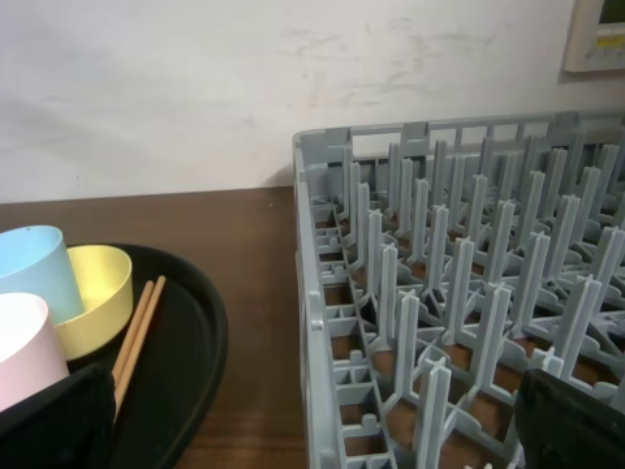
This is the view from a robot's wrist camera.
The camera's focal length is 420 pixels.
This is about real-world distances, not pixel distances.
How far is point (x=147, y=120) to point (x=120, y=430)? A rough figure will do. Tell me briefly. Best guess: 426 mm.
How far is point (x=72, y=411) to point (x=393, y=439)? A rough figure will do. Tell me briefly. Best guess: 219 mm.
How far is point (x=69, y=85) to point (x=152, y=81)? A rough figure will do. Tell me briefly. Best guess: 111 mm.
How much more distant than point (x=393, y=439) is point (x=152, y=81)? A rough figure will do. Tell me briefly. Looks like 297 mm.
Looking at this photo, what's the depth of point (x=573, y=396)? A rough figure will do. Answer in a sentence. It's roughly 77 mm from the lens.
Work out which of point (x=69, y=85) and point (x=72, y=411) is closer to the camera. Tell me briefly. Going with point (x=72, y=411).
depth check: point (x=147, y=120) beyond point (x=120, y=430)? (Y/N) Y.
